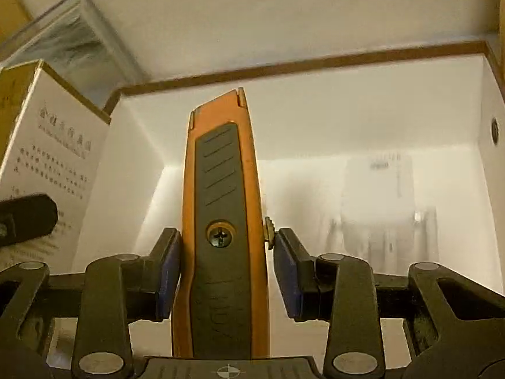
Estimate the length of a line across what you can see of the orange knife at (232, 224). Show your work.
True span ≈ 2.7 cm
Edges: (181, 225), (262, 224)
Apparent span = sqrt((262 - 181)^2 + (225 - 224)^2) = 81 px
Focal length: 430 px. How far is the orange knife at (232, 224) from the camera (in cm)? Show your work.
Depth = focal length * true span / apparent span = 430 * 2.7 / 81 = 14.3 cm
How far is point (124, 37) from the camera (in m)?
0.593
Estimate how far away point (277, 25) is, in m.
0.538
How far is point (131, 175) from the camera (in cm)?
42.5
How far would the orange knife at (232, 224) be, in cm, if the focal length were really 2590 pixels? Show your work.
Depth = focal length * true span / apparent span = 2590 * 2.7 / 81 = 86.3 cm
